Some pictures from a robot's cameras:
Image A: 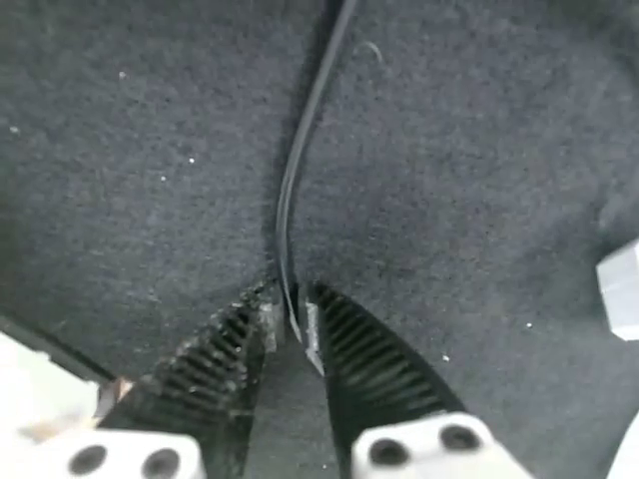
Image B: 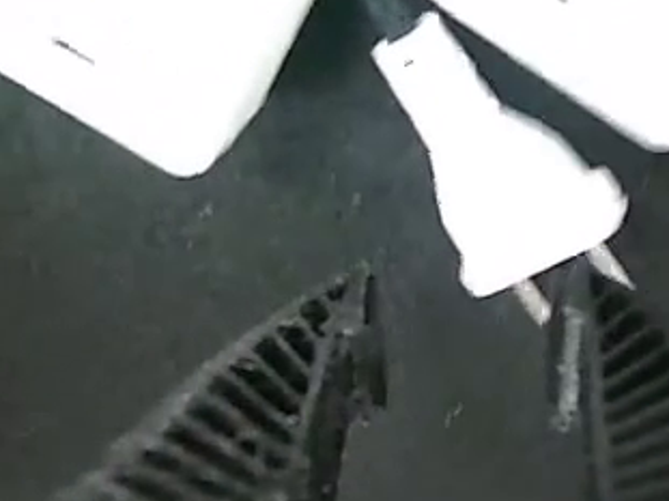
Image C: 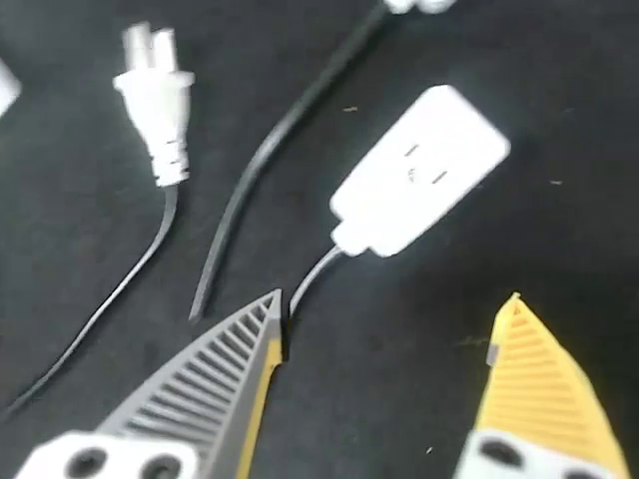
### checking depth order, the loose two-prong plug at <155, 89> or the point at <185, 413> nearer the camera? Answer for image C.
That would be the point at <185, 413>.

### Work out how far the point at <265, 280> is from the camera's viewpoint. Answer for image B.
16.0 centimeters.

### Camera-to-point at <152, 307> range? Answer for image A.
That's 13.6 centimeters.

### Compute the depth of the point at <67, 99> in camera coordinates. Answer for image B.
It's roughly 12.2 centimeters from the lens.

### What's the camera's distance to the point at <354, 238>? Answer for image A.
It's about 13.6 centimeters away.

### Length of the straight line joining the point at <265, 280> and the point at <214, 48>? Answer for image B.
~5.4 centimeters

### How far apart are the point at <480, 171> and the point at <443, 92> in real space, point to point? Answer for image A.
approx 2.5 centimeters

